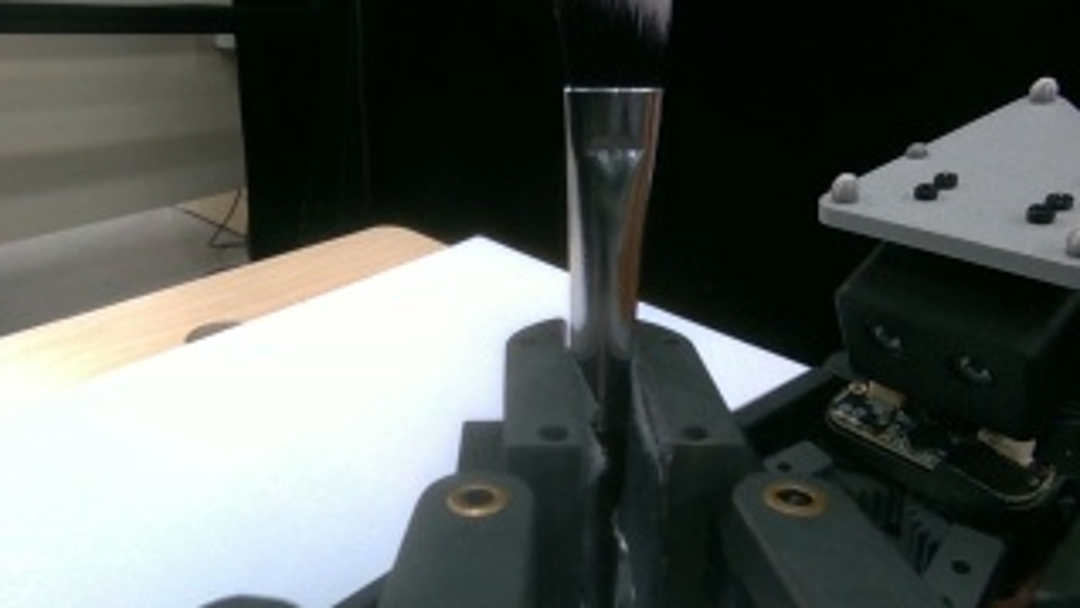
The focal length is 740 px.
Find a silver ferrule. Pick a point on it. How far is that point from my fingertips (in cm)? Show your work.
Where the fingertips would meet: pixel (587, 384), depth ≈ 11.4 cm
Silver ferrule: pixel (609, 113), depth ≈ 8.3 cm
Ahead = object depth - fingertip depth = 8.3 - 11.4 = -3.1 cm
Right of the fingertips ≈ 0.0 cm
Down from the fingertips ≈ -3.3 cm
Straight-line distance = √(ahead² + right² + down²) = √((-3.1)² + 0.0² + (-3.3)²) = 4.5 cm
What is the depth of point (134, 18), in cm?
105.6
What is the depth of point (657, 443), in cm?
7.9
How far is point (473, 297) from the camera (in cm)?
55.0
